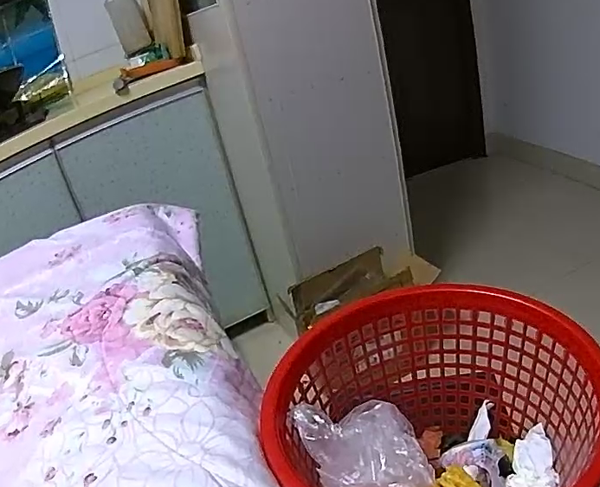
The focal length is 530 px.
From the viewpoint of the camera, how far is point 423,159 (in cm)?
235.9

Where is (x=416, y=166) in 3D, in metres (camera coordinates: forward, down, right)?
(2.349, -0.357, 0.509)

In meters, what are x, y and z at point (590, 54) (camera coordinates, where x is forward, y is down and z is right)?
(1.732, -0.783, 1.062)

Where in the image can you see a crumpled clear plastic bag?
(369, 453)

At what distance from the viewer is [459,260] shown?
5.398 feet

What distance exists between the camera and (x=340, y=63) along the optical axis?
42.50 inches

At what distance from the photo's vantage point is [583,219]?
1740 millimetres

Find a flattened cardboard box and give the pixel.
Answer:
(351, 290)

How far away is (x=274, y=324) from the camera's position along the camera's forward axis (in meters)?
1.520

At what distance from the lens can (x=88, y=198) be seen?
1.205 meters

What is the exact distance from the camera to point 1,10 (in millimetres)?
1396

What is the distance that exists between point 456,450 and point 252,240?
44.32 inches

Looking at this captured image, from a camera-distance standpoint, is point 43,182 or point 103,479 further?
point 43,182

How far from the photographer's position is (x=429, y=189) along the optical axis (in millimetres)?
2187

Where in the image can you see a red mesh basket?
[567, 349]

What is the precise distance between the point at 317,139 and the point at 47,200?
2.075 ft

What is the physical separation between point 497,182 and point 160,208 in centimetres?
178.5

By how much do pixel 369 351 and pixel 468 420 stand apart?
10.0 centimetres

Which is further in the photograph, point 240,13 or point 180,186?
point 180,186
